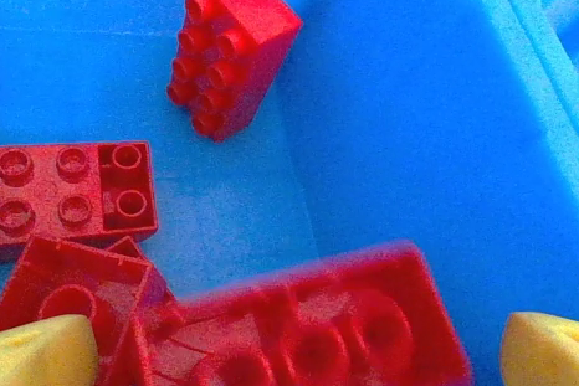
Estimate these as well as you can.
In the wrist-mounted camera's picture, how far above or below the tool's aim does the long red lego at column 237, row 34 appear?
Up by 1.7 inches

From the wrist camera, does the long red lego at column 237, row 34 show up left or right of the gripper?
Left

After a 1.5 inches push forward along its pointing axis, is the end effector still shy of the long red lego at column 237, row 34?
Yes

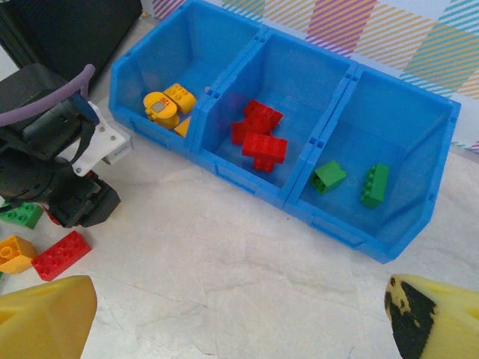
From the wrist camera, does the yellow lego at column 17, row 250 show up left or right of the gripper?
Left

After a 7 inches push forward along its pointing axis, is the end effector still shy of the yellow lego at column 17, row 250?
Yes

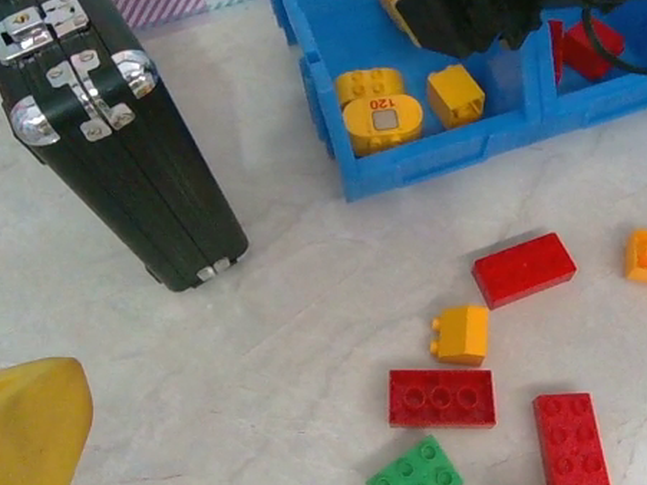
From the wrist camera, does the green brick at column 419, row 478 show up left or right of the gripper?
Right

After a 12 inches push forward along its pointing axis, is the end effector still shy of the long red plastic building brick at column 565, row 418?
No

